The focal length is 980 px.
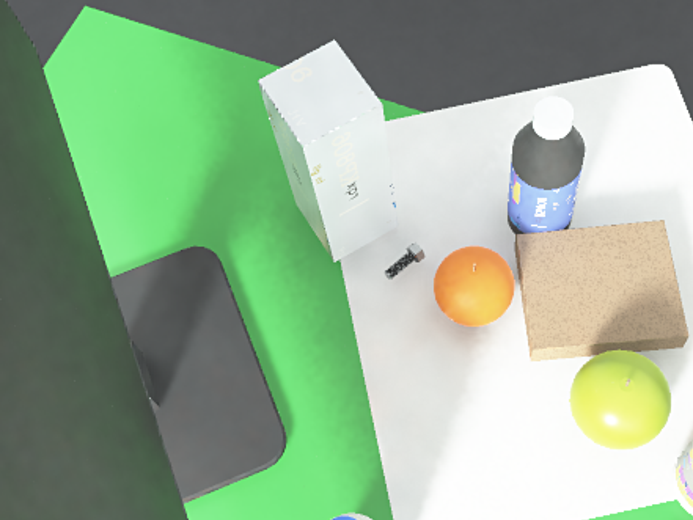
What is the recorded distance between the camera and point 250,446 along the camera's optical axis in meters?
0.807

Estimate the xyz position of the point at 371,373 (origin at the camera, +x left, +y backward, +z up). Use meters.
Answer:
(-0.021, -0.833, -0.096)

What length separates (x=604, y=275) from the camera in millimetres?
819

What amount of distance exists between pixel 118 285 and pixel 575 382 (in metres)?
0.410

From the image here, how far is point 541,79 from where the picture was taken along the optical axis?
1.993 metres

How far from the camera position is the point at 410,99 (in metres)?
2.006

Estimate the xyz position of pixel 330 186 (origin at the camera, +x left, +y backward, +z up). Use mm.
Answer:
(12, -776, 58)

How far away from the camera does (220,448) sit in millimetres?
810

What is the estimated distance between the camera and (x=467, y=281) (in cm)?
79.3

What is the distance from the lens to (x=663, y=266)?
2.680 feet

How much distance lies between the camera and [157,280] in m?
0.885

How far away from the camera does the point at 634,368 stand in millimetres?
736

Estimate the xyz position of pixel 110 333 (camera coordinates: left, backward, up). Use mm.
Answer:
(164, -695, -52)
